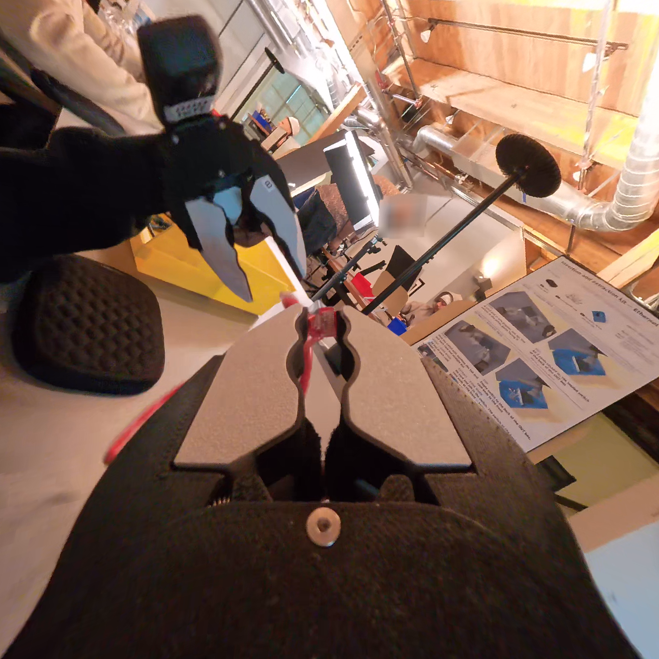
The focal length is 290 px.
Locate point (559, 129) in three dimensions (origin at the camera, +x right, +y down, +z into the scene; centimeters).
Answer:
(226.8, -199.0, 290.8)

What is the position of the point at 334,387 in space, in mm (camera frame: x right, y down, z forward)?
(9, 137, 702)

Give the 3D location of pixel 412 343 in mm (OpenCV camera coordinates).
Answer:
(192, 31, 682)

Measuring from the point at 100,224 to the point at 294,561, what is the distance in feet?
1.115

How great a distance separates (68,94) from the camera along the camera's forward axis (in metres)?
0.635

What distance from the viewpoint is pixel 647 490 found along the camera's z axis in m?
3.832

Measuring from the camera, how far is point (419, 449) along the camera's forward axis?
0.068m

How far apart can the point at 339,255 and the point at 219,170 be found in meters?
2.828

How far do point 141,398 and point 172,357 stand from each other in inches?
3.14

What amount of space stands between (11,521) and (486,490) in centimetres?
27.3

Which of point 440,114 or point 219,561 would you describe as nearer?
point 219,561

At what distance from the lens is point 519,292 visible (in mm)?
652

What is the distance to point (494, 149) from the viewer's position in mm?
3516

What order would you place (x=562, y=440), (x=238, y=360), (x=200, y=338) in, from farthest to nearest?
(x=562, y=440)
(x=200, y=338)
(x=238, y=360)

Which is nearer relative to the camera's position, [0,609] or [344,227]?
[0,609]

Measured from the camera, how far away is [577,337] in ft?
1.892

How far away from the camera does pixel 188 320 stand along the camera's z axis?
44.3cm

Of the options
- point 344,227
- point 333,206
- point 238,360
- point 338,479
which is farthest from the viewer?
point 344,227

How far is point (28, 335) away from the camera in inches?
9.38

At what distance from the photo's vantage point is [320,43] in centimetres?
489.7

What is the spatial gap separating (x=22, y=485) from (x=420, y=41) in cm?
584.3

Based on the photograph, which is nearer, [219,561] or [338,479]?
[219,561]

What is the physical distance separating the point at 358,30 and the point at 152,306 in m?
5.370
